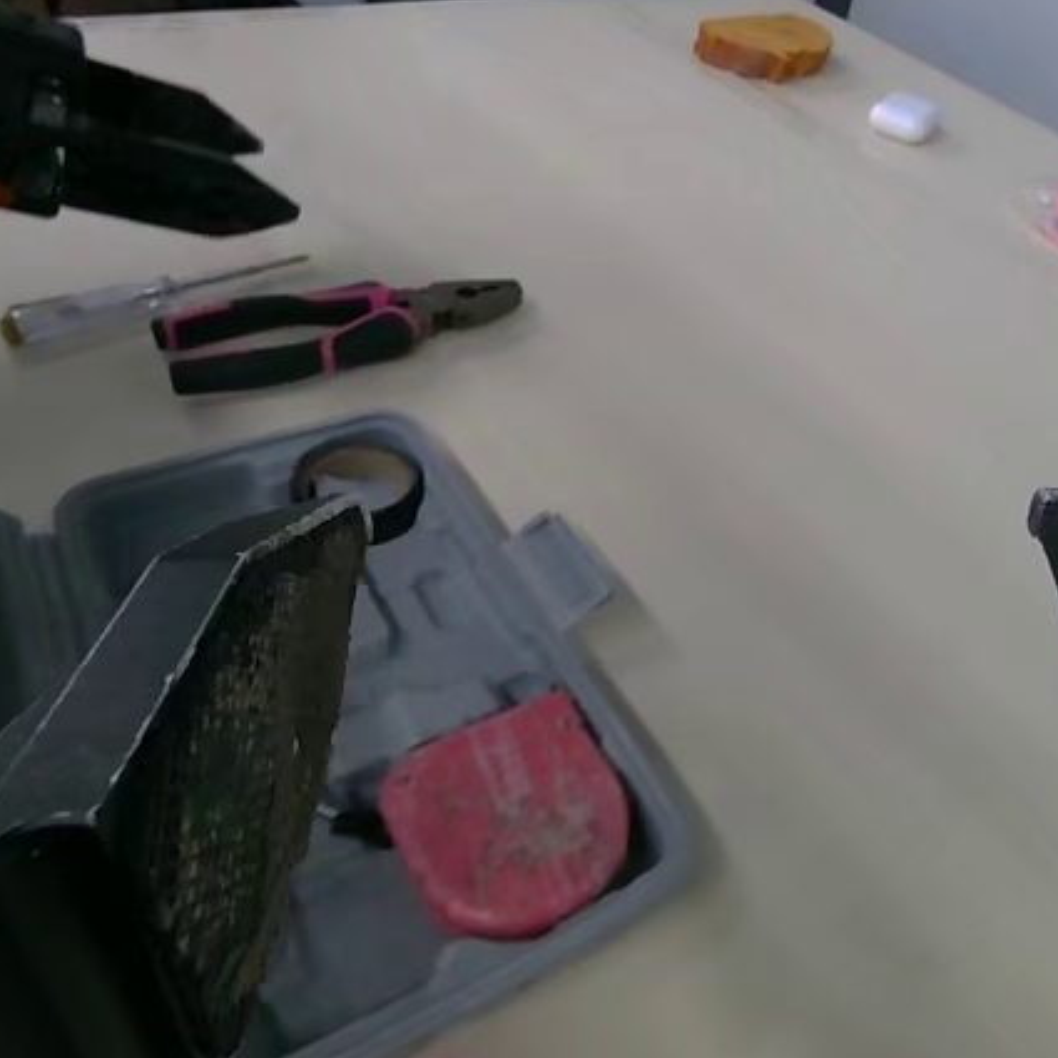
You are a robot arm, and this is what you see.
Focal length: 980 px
Q: Is the list [the thin screwdriver at column 36, row 322, the scuffed red tape measure at column 504, row 812] already sorted by image x from largest to smallest, with x growing rightward?
A: no
Q: If a scanner bar swept this photo starting at its right side, which would it pass over later, the scuffed red tape measure at column 504, row 812 or the thin screwdriver at column 36, row 322?
A: the thin screwdriver
Q: If a lamp at the camera lit two equally pale objects, which would get more light, the thin screwdriver at column 36, row 322 or the scuffed red tape measure at column 504, row 812?
A: the scuffed red tape measure
Q: In top-left-origin pixel coordinates, is the y of the thin screwdriver at column 36, row 322 minus the y of the scuffed red tape measure at column 504, row 812 positive or negative?
A: negative
